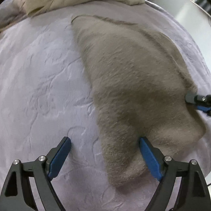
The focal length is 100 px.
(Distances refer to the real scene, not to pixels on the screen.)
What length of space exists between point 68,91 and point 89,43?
0.086 meters

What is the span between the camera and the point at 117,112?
0.374 ft

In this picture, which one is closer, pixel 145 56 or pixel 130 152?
pixel 130 152

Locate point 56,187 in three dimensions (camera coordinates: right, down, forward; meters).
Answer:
(-0.081, 0.133, 0.110)

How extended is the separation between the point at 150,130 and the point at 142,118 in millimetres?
22

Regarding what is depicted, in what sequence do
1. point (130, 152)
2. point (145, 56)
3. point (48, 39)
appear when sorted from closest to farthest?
1. point (130, 152)
2. point (145, 56)
3. point (48, 39)

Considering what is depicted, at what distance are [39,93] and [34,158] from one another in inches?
4.41

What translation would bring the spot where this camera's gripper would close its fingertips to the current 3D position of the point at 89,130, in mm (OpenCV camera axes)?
(-24, -4, 18)

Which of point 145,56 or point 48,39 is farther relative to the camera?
point 48,39

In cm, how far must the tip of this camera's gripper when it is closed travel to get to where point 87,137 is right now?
3.2

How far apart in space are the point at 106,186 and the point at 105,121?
0.113 m

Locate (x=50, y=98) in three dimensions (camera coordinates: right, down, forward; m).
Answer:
(-0.092, -0.013, 0.149)

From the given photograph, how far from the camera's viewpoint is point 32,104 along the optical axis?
14.0cm

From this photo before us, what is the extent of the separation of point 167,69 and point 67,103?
184 millimetres

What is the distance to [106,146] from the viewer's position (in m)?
0.111

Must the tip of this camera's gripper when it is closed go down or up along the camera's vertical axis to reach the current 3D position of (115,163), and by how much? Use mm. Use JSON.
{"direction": "down", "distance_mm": 30}

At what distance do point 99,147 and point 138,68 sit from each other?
0.128m

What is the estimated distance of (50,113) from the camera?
14.3 cm

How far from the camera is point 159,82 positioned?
0.434 ft

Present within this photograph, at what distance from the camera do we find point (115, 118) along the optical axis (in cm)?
11.4

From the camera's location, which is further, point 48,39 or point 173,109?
point 48,39

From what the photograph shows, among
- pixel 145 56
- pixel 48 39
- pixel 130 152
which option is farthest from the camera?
pixel 48 39

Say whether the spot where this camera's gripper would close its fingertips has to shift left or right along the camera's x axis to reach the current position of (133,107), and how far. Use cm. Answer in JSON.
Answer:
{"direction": "right", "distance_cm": 3.4}

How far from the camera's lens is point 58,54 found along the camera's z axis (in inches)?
6.73

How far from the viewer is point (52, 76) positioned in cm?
15.9

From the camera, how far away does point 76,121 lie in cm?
14.7

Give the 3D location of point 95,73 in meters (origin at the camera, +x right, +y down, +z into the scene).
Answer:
(-0.014, -0.042, 0.128)
